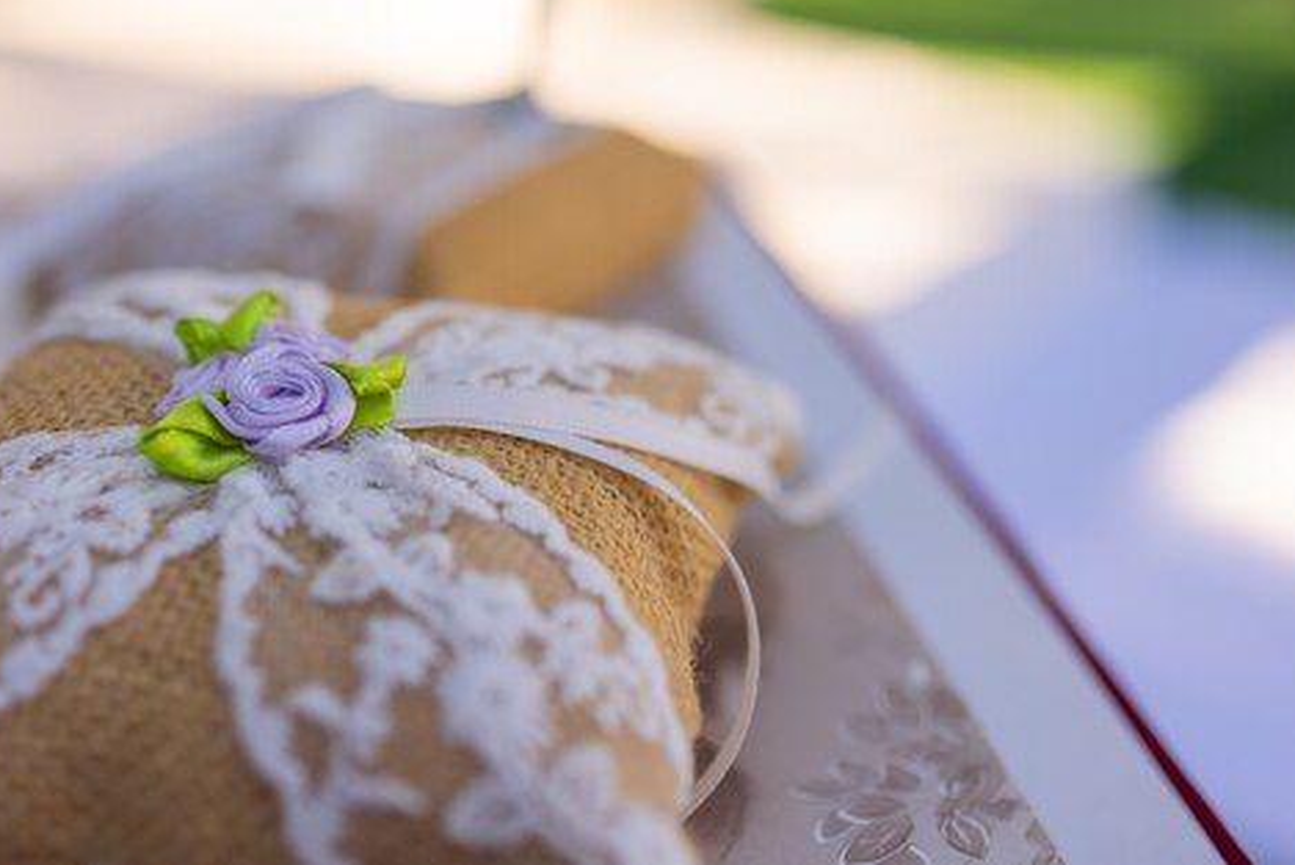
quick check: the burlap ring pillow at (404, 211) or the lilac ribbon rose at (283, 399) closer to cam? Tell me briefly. It looks like the lilac ribbon rose is nearer.
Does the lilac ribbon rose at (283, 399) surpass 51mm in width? no
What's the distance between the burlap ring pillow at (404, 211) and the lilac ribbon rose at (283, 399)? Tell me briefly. About 138mm, straight-line.
